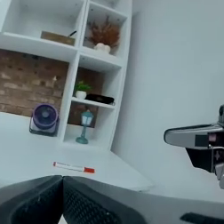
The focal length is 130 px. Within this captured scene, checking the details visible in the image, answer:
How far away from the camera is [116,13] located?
74.6 cm

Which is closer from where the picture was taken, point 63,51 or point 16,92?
point 63,51

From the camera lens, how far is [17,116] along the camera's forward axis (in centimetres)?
70.2

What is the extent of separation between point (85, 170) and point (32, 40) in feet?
2.091

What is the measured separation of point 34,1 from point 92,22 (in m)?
0.401

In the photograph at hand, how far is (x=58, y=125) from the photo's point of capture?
2.613 feet

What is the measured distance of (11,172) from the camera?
0.272 meters

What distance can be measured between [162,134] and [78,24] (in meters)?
0.752

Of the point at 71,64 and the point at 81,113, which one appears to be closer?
the point at 71,64

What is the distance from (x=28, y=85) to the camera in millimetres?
789

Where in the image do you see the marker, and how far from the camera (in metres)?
[75, 168], 0.432 metres

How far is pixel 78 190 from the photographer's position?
3.28 inches

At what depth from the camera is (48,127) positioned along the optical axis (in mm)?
709

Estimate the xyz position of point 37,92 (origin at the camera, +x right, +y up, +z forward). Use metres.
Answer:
(-0.507, 0.138, 0.828)

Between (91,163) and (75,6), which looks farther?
(75,6)

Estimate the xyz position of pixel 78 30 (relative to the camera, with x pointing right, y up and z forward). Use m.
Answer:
(-0.153, 0.445, 0.652)

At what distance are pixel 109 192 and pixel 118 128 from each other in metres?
0.987

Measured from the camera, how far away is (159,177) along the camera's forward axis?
2.246ft
